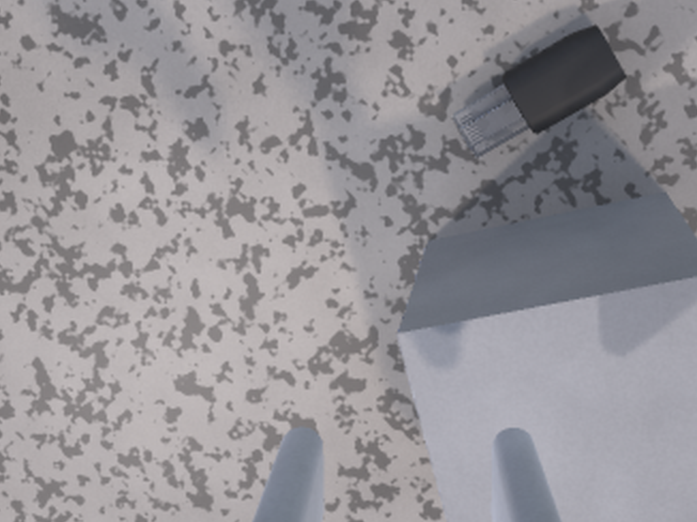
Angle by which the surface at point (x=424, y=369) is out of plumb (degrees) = 90
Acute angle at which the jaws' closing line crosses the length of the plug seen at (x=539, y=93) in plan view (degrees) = 32
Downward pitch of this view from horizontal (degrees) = 68
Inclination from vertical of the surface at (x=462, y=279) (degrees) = 0
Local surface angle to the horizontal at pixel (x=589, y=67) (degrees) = 4
